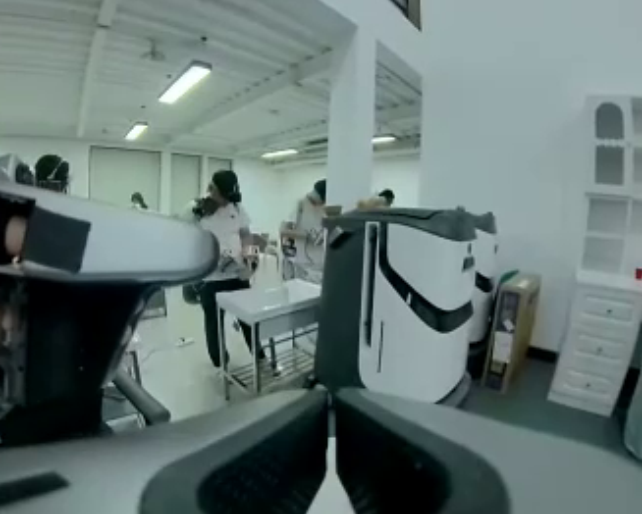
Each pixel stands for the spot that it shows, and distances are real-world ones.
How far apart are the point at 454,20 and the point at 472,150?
4.032 ft

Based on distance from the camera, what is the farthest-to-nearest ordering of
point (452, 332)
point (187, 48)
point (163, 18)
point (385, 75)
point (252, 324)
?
1. point (385, 75)
2. point (187, 48)
3. point (163, 18)
4. point (252, 324)
5. point (452, 332)

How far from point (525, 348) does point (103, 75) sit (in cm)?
463.4

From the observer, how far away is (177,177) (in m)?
5.608

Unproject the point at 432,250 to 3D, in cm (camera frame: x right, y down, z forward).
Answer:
(43.1, -2.5, 109.1)

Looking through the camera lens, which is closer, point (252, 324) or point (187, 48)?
point (252, 324)

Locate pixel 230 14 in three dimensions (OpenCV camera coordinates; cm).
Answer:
(-72.6, -188.0, 184.8)

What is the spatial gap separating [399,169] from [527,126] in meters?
3.566

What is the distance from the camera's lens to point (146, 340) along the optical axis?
102.25 inches

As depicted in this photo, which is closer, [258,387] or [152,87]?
[258,387]

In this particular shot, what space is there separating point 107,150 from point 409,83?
211.09 inches

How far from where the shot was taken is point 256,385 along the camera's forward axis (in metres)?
1.676

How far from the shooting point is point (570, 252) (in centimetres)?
162.2

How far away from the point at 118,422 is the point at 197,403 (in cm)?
69.1

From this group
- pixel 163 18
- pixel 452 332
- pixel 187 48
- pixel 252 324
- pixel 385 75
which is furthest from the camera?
pixel 385 75

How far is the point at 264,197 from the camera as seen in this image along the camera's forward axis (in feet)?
18.949

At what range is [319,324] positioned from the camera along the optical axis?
58.23 inches

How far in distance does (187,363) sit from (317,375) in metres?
1.344

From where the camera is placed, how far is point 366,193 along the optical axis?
1904mm

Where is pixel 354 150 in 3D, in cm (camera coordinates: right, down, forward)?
(21.0, -68.0, 179.4)

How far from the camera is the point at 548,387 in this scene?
148.3cm

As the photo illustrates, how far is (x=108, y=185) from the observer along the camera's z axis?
188.95 inches

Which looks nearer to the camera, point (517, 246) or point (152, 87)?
point (517, 246)
